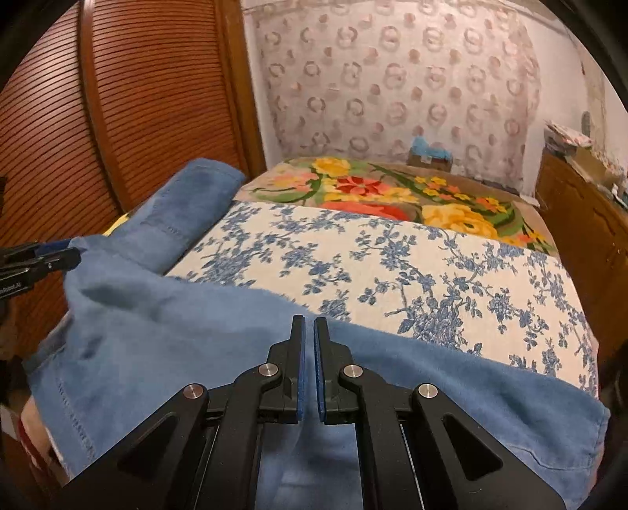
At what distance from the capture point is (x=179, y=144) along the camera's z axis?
811mm

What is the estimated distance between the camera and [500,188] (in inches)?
55.01

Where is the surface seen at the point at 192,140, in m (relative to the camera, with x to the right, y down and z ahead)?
(-0.493, -0.512, 0.864)

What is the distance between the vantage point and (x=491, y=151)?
4.230 feet

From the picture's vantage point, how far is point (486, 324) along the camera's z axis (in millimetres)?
170

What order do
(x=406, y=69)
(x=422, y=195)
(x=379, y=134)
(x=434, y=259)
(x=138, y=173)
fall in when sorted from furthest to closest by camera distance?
(x=379, y=134) → (x=406, y=69) → (x=422, y=195) → (x=138, y=173) → (x=434, y=259)

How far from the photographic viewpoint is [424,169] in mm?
1105

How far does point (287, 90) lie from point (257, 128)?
46.4 cm

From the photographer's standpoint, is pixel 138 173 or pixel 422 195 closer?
pixel 138 173

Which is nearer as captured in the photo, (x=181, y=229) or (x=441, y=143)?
(x=181, y=229)

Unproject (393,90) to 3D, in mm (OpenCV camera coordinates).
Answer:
(649, -1261, 1393)

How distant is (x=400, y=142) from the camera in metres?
1.640

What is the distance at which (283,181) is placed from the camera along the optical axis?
3.498ft

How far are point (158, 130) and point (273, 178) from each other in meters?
0.581

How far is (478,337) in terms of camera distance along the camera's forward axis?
163 millimetres

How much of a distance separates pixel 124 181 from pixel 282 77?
65.53 inches

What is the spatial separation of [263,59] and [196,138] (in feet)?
4.499

